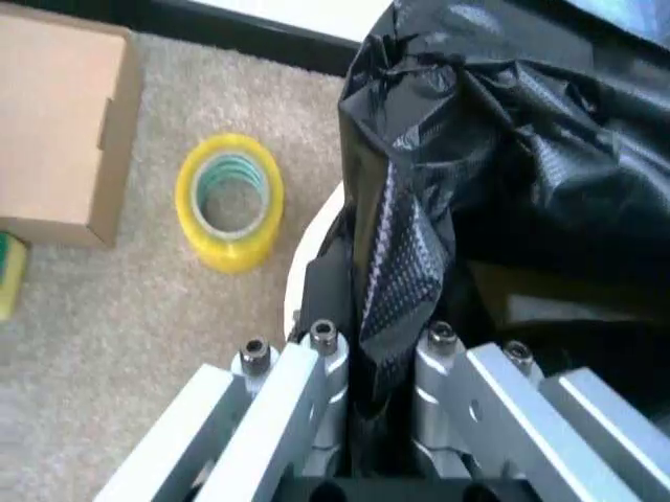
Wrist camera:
Is the tape roll located at column 224, row 157 more than 20 centimetres wide, edge to edge? Answer: no
distance the cardboard box located at column 70, row 81 and the tape roll located at column 224, row 157
I need it in cm. Reply in plain English. Answer: Approximately 17.8 centimetres.
